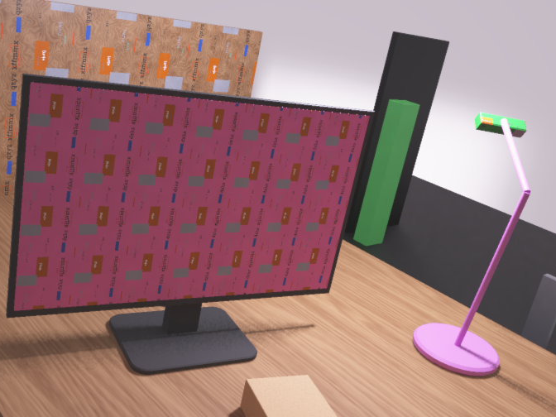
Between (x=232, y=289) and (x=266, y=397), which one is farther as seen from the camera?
(x=232, y=289)

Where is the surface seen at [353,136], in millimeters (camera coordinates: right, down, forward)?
(129, -122, 1082)

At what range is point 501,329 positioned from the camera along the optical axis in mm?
1366

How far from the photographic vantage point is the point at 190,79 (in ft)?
5.75

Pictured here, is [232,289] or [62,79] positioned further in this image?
[232,289]

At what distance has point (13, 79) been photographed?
56.11 inches

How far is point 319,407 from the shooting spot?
2.931 feet

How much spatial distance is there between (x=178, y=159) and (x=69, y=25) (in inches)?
28.28

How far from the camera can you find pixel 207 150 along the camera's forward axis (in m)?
0.96

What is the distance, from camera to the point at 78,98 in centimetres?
83.5

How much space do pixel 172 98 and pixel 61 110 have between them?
0.504 ft

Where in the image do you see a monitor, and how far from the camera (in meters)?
[175,210], 0.969 meters

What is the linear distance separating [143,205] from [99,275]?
0.13 meters

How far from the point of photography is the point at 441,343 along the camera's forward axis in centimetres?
121.1

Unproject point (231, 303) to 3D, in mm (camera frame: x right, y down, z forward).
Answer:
(-91, 184, 1232)

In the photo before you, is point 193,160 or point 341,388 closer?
point 193,160

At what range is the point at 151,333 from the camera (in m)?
1.05

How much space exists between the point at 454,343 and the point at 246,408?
0.49m
